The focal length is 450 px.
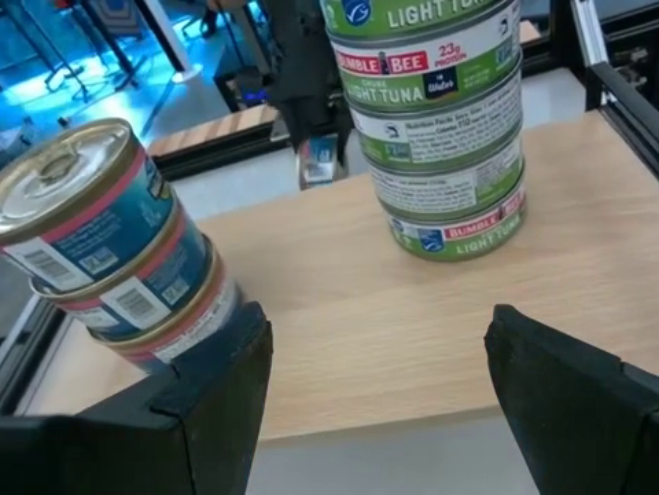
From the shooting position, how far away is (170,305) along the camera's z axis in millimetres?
236

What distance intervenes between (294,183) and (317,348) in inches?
16.95

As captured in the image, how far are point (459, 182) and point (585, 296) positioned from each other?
83mm

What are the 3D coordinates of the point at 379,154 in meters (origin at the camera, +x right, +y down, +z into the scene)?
(0.025, -0.046, 0.221)

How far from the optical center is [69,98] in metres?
4.530

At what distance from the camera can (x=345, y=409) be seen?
21.0 centimetres

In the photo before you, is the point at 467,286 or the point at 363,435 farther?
the point at 467,286

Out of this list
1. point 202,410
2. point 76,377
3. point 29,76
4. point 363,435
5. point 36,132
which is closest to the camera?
point 202,410

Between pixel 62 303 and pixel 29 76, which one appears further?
pixel 29 76

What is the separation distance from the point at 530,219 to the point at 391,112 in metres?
0.118

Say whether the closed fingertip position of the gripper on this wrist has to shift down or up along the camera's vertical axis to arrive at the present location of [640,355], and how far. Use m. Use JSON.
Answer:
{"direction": "down", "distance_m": 0.025}

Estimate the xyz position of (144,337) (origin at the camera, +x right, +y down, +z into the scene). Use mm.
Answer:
(-99, 48, 238)

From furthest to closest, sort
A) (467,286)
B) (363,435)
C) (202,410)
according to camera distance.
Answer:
1. (467,286)
2. (363,435)
3. (202,410)

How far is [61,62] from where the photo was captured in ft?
15.202

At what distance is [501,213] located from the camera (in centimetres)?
23.6

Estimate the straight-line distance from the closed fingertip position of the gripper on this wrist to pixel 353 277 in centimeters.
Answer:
16.4

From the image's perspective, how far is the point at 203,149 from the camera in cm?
80.7

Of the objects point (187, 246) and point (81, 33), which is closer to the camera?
point (187, 246)

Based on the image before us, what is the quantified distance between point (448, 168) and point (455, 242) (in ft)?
0.163

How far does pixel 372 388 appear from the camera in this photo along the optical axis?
0.213 metres

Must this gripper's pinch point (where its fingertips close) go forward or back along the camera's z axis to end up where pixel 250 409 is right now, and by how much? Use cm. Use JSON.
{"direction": "back", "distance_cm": 2.3}

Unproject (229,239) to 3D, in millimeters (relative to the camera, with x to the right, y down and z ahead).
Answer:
(-76, -6, 344)

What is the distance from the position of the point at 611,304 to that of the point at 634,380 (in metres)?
0.165

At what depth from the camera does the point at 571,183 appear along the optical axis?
268 millimetres

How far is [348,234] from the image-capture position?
0.303 metres

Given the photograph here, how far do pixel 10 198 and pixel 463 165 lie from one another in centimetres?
21.7

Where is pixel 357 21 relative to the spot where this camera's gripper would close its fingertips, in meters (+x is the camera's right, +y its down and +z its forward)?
(-0.001, -0.109, 0.065)
